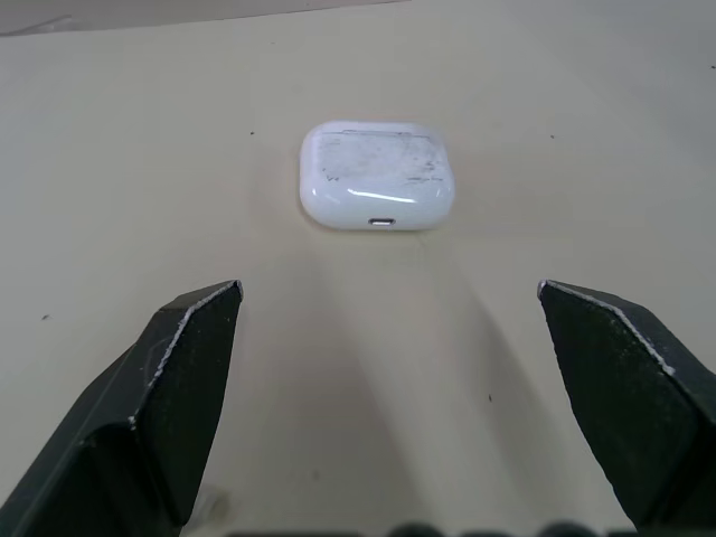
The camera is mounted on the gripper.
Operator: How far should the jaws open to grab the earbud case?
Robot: 5.1cm
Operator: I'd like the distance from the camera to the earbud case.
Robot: 14.1cm
